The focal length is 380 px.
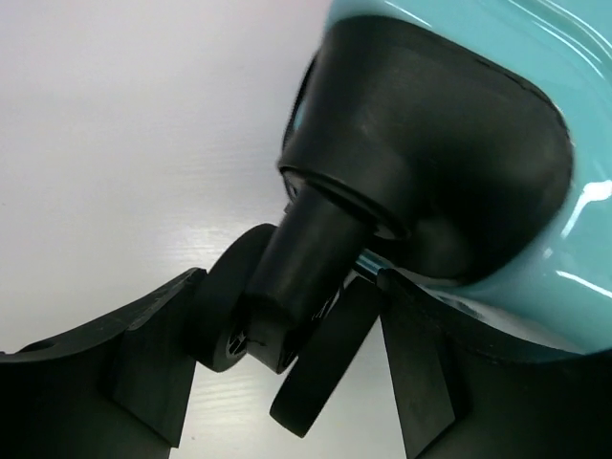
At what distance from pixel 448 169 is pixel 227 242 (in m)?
0.23

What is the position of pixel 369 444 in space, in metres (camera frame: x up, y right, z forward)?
(-0.170, 0.049, 0.301)

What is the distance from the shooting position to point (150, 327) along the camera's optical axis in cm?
9.5

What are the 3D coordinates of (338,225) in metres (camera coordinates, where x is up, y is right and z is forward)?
(0.003, 0.008, 0.105)

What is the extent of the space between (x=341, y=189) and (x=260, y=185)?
22.0 centimetres

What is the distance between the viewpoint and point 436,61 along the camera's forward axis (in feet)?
0.33

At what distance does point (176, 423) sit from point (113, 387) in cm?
4.5

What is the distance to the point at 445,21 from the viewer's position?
10.3 centimetres

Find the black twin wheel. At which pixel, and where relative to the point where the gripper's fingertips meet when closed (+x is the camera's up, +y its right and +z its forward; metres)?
(316, 373), offset (-0.025, 0.008, -0.038)

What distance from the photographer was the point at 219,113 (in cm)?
31.6

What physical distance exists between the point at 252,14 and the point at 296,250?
29.7 cm

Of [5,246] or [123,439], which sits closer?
[123,439]

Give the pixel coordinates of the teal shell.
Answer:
(574,239)

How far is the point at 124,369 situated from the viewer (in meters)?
0.08

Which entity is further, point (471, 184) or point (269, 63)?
point (269, 63)

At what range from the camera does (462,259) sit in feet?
0.38

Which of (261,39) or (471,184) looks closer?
(471,184)

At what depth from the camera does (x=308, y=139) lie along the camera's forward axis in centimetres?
10.4

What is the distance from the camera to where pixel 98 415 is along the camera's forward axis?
0.07 metres
